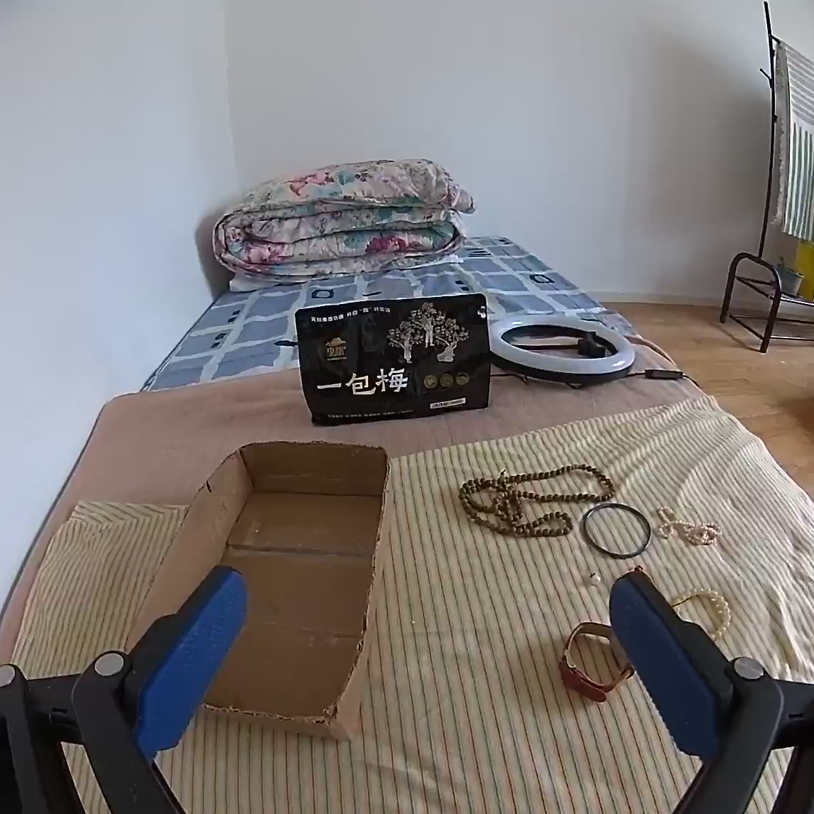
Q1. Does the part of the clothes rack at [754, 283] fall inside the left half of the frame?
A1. No.

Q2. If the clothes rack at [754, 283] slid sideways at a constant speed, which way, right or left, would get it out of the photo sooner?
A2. Right.

